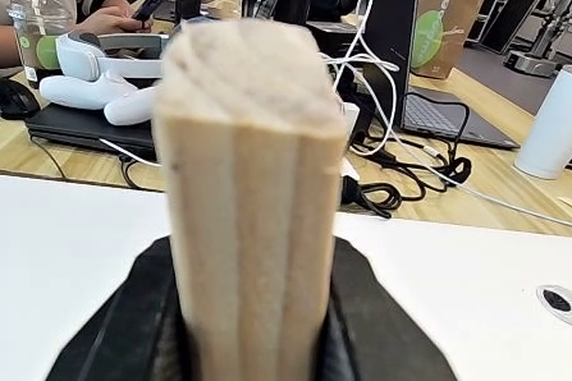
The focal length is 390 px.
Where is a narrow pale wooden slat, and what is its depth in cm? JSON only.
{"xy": [250, 150], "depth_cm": 5.2}
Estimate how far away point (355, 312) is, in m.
0.06
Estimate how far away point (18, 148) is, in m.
0.49
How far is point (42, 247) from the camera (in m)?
0.35
